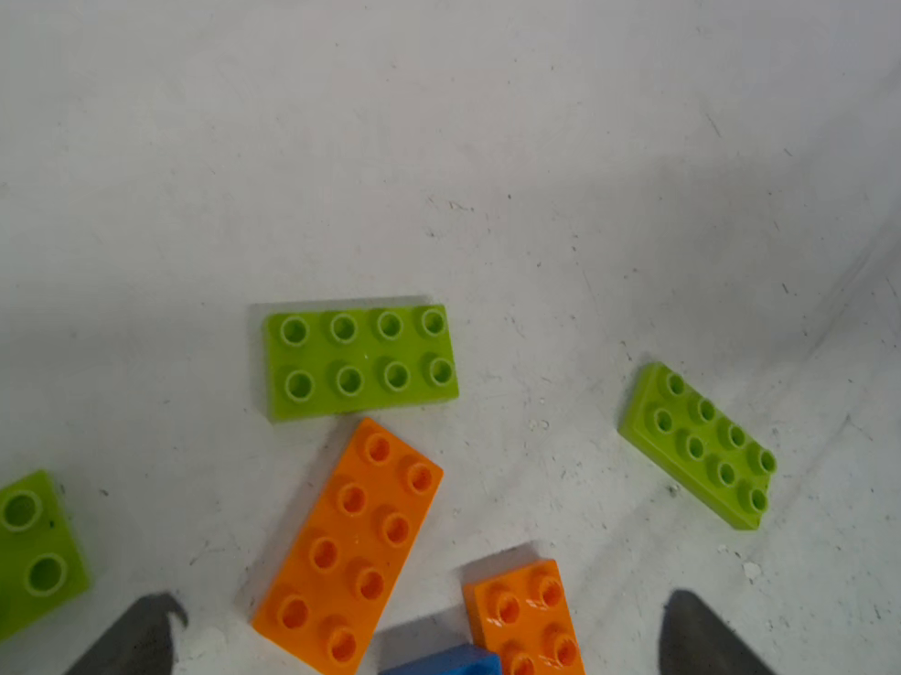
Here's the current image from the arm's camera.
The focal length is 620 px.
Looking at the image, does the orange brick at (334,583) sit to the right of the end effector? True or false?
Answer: False.
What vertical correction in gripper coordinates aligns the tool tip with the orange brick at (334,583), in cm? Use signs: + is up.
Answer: -6.7
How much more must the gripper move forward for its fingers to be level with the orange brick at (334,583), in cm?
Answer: 5.7
